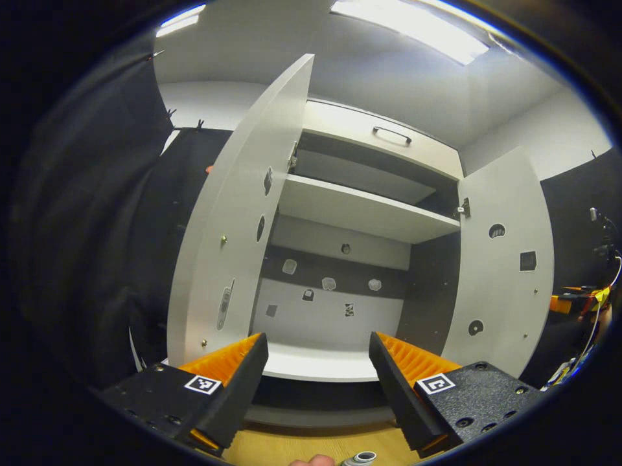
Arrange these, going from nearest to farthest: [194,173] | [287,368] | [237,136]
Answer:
[237,136], [287,368], [194,173]

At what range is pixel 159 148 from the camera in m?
0.777

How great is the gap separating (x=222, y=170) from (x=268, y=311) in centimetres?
55.6

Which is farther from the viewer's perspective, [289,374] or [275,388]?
[275,388]

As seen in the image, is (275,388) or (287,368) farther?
(275,388)

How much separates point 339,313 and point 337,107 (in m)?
0.731

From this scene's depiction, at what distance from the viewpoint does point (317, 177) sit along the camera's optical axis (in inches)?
27.17

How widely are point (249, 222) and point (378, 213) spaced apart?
36.6 cm

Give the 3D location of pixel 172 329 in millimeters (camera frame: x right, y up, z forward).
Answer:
(-92, -71, 99)

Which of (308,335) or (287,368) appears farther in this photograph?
(308,335)

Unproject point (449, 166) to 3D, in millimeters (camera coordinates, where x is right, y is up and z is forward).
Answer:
(415, 230, 492)

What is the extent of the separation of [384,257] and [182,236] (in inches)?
32.29

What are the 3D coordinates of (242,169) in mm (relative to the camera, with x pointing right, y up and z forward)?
(-59, 61, 163)

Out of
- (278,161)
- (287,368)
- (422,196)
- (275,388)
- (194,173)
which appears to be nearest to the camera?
(278,161)

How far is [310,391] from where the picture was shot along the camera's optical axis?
47.8cm

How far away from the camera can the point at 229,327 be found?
200 millimetres

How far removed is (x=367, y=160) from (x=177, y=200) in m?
0.815

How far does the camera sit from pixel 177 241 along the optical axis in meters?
0.762

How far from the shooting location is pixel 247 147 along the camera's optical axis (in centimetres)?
15.7

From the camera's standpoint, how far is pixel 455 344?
32.5 cm

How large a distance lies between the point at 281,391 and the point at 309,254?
1.734ft

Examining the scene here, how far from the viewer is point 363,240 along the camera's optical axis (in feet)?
2.232

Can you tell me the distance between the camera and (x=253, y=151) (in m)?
0.175
